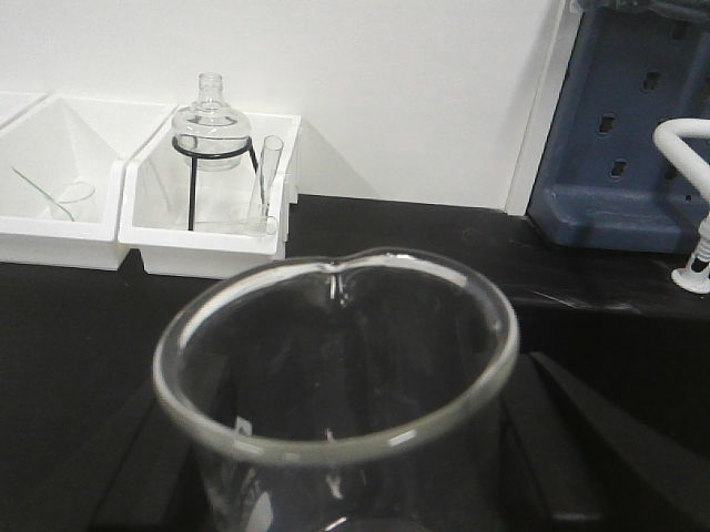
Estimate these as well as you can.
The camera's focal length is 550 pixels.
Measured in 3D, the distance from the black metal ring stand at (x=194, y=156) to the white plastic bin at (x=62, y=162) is 24.8 cm.
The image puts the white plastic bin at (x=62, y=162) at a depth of 69.0 cm.
